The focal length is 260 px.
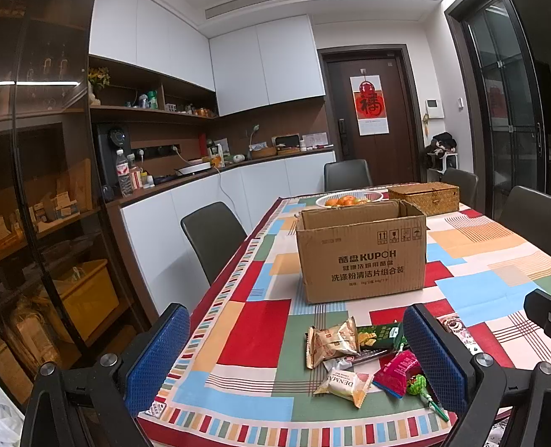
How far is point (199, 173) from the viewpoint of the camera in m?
1.73

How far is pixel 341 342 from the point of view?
1.033 ft

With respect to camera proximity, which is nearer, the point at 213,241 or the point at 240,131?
the point at 213,241

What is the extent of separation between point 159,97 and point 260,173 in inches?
46.53

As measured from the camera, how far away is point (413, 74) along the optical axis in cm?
209.1

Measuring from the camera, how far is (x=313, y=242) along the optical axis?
0.43 meters

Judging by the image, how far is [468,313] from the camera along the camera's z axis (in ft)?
1.07

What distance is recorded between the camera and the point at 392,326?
319mm

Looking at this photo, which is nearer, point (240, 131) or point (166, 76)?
point (166, 76)

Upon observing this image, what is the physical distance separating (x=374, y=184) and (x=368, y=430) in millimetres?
2778

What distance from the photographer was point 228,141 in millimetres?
2649

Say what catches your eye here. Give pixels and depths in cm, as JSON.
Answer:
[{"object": "counter", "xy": [232, 182], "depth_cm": 220.0}, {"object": "open cardboard box", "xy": [360, 257], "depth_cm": 42.5}]

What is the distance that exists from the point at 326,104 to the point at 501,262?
2.33m

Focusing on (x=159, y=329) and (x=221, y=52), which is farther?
(x=221, y=52)

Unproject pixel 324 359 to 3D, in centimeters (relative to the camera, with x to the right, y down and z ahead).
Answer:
(6.5, 18.6, 31.5)

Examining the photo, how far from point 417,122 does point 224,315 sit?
265.4 centimetres

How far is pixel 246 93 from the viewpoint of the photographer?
2.20 metres

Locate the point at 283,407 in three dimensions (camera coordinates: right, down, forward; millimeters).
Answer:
(6, 229, 263)
